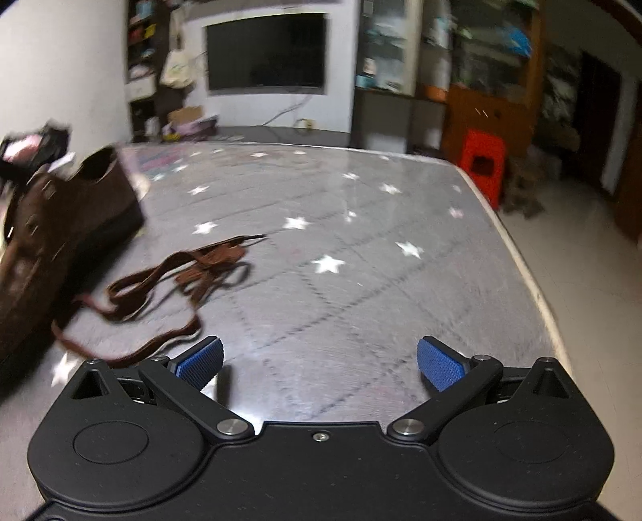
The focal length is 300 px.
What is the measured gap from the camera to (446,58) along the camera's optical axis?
1.572 m

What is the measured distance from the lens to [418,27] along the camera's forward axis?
128.6 centimetres

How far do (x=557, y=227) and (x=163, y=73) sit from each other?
3457 mm

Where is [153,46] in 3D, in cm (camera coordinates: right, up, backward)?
(-137.1, 178.9, -164.1)

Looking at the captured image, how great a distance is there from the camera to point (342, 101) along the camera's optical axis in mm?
2042

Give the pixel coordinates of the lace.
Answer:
(191, 274)

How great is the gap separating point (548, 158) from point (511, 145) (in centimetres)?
182.6

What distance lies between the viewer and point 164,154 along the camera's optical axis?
491 millimetres

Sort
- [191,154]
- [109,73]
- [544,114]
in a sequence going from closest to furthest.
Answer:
1. [191,154]
2. [109,73]
3. [544,114]

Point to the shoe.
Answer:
(60,229)

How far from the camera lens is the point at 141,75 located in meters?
1.820

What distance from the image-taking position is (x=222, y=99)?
2186 mm

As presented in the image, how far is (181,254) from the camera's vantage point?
21.1cm

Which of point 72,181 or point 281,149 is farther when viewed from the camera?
point 281,149

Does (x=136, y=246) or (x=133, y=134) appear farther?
(x=133, y=134)

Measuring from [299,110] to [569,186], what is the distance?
3.526m

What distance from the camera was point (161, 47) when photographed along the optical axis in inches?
67.31

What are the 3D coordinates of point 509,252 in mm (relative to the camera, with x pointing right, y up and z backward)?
(192, 14, -262)

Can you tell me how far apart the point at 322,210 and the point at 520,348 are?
22.7 cm
